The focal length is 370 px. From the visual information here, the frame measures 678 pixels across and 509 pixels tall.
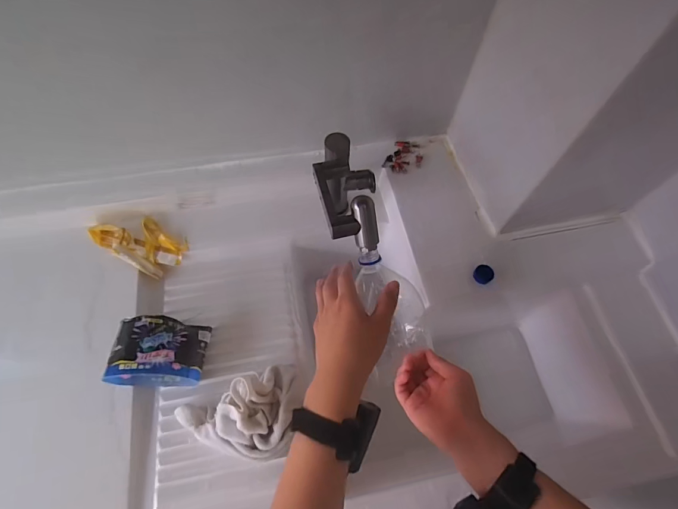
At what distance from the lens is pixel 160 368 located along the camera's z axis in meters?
0.516

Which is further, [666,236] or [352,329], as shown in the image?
[666,236]

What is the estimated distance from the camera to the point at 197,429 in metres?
0.515

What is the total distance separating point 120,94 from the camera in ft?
1.902

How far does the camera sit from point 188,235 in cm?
66.7

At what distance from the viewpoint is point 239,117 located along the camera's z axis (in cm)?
65.8

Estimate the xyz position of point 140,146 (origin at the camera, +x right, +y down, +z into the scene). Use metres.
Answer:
(-0.333, -0.181, 0.625)

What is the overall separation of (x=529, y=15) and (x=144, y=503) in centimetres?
79.7

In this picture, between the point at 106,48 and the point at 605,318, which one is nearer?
the point at 106,48

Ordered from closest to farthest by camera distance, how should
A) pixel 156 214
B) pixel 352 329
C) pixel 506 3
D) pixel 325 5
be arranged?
pixel 352 329, pixel 506 3, pixel 325 5, pixel 156 214

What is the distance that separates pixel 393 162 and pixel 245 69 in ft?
0.985

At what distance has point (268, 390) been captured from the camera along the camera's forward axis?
51.3 cm

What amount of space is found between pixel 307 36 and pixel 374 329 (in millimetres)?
501

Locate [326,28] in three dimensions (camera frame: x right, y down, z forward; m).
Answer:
(-0.020, -0.373, 0.617)

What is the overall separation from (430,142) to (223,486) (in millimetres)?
660

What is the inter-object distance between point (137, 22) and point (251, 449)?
622 mm

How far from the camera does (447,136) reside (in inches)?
27.94

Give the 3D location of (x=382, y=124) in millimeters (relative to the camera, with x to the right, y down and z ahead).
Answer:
(84, -249, 715)

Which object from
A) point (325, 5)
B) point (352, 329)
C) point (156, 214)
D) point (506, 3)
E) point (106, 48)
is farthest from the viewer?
point (156, 214)

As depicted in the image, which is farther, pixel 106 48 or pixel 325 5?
pixel 325 5

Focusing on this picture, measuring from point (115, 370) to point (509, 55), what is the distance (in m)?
0.695

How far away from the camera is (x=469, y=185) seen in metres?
0.668

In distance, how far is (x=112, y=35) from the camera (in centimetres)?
53.7
